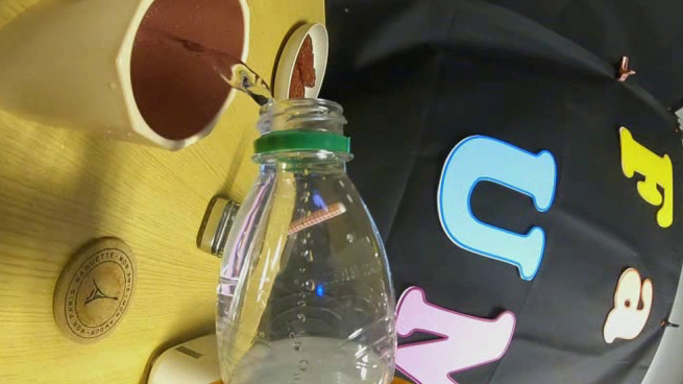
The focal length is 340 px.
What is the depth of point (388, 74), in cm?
73.7
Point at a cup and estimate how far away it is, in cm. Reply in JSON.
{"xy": [89, 68], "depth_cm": 6.7}
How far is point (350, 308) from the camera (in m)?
0.10
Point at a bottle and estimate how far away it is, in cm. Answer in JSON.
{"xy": [307, 339], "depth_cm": 9.4}
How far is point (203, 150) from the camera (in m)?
0.35
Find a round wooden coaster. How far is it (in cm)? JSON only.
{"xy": [93, 289], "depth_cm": 22.3}
